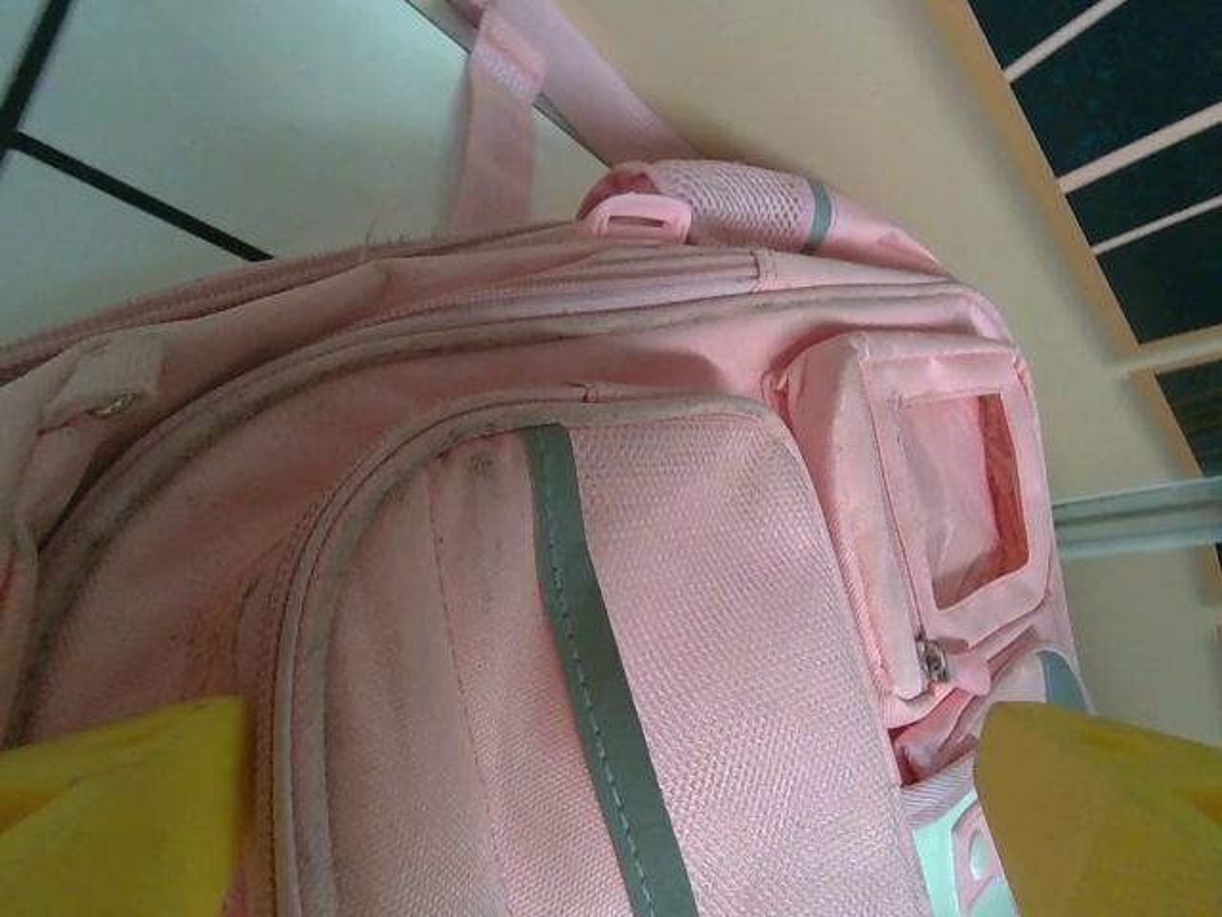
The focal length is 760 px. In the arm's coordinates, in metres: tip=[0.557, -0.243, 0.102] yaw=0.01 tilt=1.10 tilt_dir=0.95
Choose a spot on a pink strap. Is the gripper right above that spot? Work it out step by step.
Pink strap: at (527, 52)
Where the gripper would land: (467, 737)
Offset right in the picture: about 0.043 m
Offset up in the picture: about 0.206 m
Picture right, in the arm's axes = (cos(yaw), sin(yaw)) = (cos(0.01), sin(0.01)) = (1.000, 0.010)
Picture up, in the arm's axes = (-sin(yaw), cos(yaw)) = (-0.010, 1.000)
Move = offset right * picture right + offset up * picture up = 0.043 * (1.000, 0.010) + 0.206 * (-0.010, 1.000) = (0.041, 0.206) m
Goal = tip + move = (0.557, -0.243) + (0.041, 0.206) = (0.598, -0.037) m
Length of the move = sqrt(0.041^2 + 0.206^2) = 0.210 m
Lined up (within 0.02 m)? 0.210 >= 0.02, so no
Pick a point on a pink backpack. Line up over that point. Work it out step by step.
Pink backpack: at (413, 535)
Where the gripper would land: (467, 737)
Offset right in the picture: about -0.014 m
Offset up in the picture: about 0.028 m
Picture right, in the arm's axes = (cos(yaw), sin(yaw)) = (cos(0.01), sin(0.01)) = (1.000, 0.010)
Picture up, in the arm's axes = (-sin(yaw), cos(yaw)) = (-0.010, 1.000)
Move = offset right * picture right + offset up * picture up = -0.014 * (1.000, 0.010) + 0.028 * (-0.010, 1.000) = (-0.014, 0.028) m
Goal = tip + move = (0.557, -0.243) + (-0.014, 0.028) = (0.543, -0.215) m
Length of the move = sqrt((-0.014)^2 + 0.028^2) = 0.031 m
Lined up already (within 0.02 m)? 0.031 >= 0.02, so no
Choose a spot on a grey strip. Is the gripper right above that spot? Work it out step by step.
Grey strip: at (613, 736)
Where the gripper would land: (467, 737)
Offset right in the picture: about 0.026 m
Offset up in the picture: about 0.001 m
Picture right, in the arm's axes = (cos(yaw), sin(yaw)) = (cos(0.01), sin(0.01)) = (1.000, 0.010)
Picture up, in the arm's axes = (-sin(yaw), cos(yaw)) = (-0.010, 1.000)
Move = offset right * picture right + offset up * picture up = 0.026 * (1.000, 0.010) + 0.001 * (-0.010, 1.000) = (0.026, 0.001) m
Goal = tip + move = (0.557, -0.243) + (0.026, 0.001) = (0.583, -0.242) m
Length of the move = sqrt(0.026^2 + 0.001^2) = 0.026 m
Lined up (within 0.02 m)? 0.026 >= 0.02, so no
